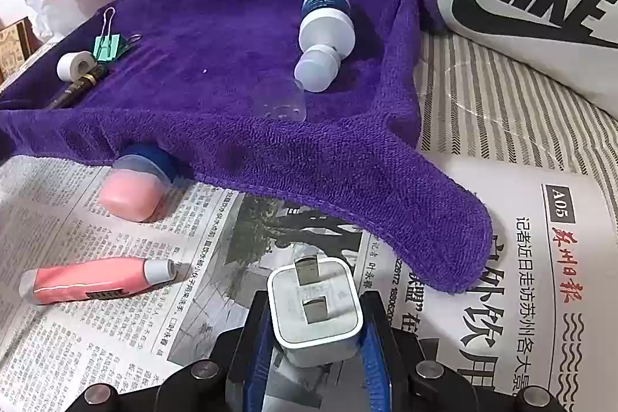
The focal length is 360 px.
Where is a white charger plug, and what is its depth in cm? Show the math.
Pixel: (317, 318)
Edges: (272, 320), (359, 301)
Size in the image = sqrt((359 - 272)^2 + (320 - 301)^2) = 89 px
True size ≈ 2.6 cm
Depth = focal length * true size / size in the image = 360 * 2.6 / 89 = 10.5 cm
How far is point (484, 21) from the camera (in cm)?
21.1
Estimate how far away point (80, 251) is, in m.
0.152
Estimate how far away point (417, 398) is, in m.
0.074
